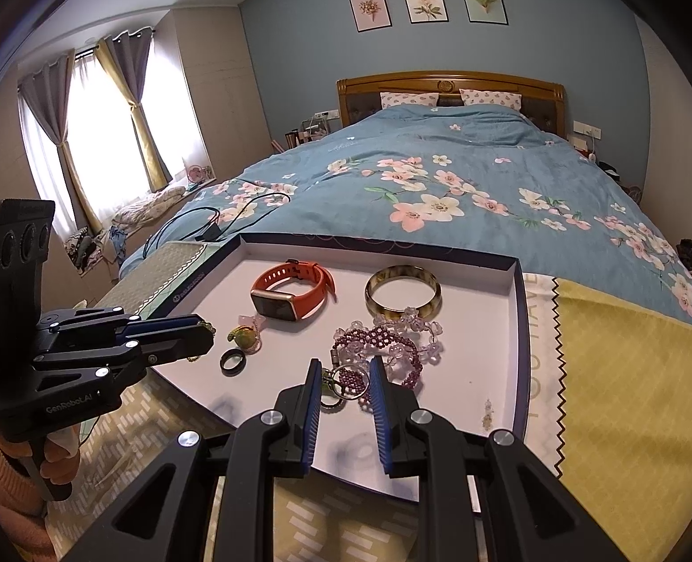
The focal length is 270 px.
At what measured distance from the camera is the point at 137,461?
0.126 metres

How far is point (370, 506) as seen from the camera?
0.105 m

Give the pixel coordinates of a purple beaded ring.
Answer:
(352, 381)

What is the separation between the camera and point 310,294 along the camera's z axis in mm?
217

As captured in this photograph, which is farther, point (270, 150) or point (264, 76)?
point (270, 150)

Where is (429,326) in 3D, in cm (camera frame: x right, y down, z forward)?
(5.6, 3.0, 17.4)

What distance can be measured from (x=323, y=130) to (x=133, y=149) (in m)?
1.814

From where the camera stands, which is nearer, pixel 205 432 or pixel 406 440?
pixel 406 440

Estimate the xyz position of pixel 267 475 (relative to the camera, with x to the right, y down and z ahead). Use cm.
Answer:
(-2.1, 5.2, 5.7)

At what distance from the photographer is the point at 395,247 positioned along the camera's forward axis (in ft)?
0.786

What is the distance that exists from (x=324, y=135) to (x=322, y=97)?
0.389m

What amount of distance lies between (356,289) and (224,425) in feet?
0.512

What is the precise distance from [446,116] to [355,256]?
1706mm

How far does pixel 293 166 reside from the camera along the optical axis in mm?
1103

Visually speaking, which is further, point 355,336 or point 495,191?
point 495,191

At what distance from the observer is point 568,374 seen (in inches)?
5.25

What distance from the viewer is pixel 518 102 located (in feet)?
4.212

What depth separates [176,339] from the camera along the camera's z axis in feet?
0.427
